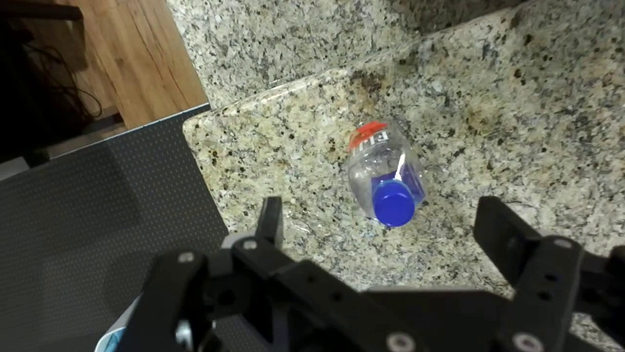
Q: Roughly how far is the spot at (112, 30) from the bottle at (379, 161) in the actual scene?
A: 141.7 centimetres
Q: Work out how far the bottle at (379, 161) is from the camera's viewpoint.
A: 29.7 centimetres
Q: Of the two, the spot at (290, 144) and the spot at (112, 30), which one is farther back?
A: The spot at (112, 30)
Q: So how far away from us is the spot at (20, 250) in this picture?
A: 172.3 centimetres
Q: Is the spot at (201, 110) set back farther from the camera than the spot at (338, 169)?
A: Yes
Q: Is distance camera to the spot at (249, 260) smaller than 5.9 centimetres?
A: No
